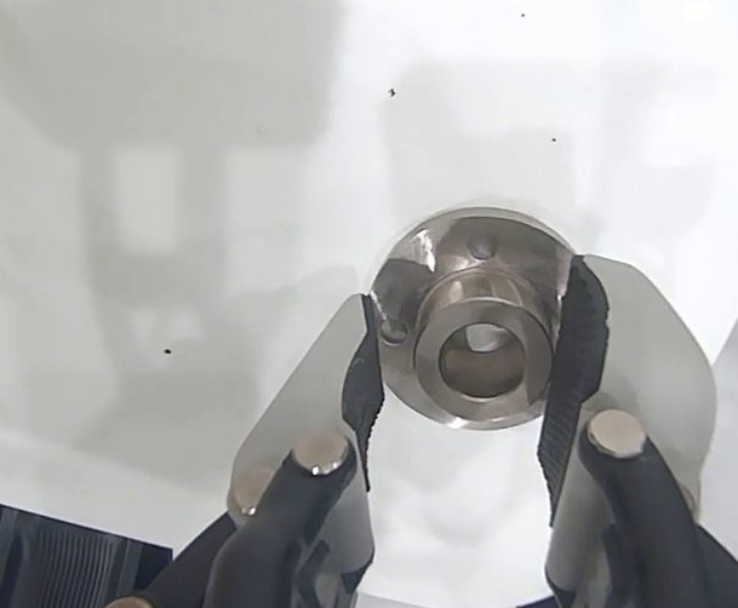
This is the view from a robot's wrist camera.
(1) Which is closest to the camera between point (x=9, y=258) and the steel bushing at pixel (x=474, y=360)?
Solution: steel bushing at pixel (x=474, y=360)
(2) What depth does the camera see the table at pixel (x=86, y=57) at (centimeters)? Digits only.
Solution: 13.7
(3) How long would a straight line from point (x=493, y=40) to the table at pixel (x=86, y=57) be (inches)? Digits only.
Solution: 3.5
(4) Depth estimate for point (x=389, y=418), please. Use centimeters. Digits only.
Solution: 15.7
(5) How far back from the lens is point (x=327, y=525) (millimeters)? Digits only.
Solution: 79
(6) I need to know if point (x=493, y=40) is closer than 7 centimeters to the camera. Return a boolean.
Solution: False
